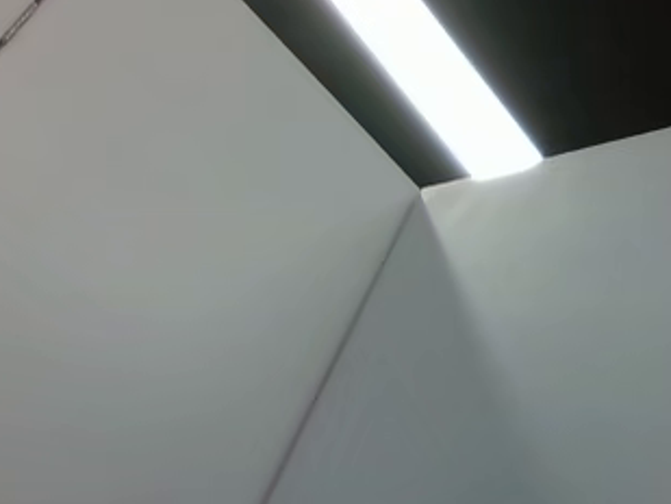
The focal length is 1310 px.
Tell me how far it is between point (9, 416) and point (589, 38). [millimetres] 2318
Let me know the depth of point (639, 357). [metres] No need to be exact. 0.86
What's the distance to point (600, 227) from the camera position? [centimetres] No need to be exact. 100
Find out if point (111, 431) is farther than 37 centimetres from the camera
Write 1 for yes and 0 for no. 1
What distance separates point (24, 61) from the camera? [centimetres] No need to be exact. 94
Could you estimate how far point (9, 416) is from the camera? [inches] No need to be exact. 34
